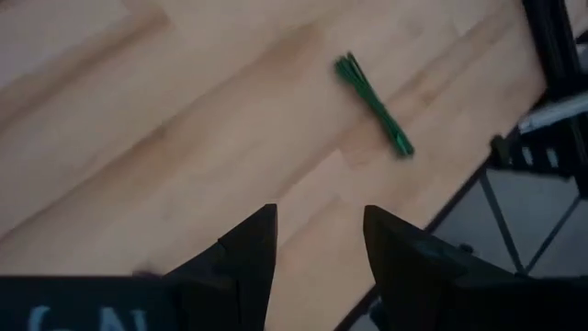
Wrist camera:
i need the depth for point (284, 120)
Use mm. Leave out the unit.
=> 337
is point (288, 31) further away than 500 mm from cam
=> No
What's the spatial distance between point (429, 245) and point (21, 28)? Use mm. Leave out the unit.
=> 325
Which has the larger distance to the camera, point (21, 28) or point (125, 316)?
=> point (21, 28)
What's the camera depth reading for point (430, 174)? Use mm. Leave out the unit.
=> 446
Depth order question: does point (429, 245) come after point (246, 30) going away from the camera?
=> No
